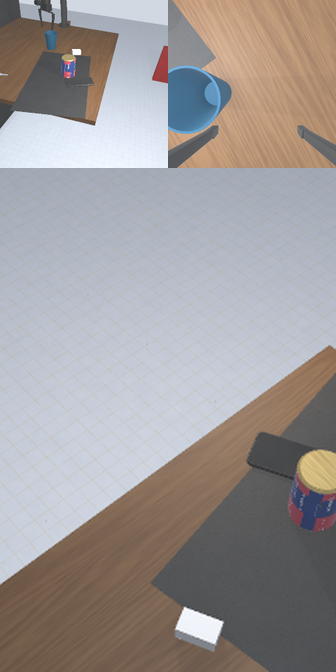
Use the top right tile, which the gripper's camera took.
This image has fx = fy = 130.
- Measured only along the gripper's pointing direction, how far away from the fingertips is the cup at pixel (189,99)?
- Around 56 millimetres to go.
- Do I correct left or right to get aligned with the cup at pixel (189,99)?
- Going by the photo, left.
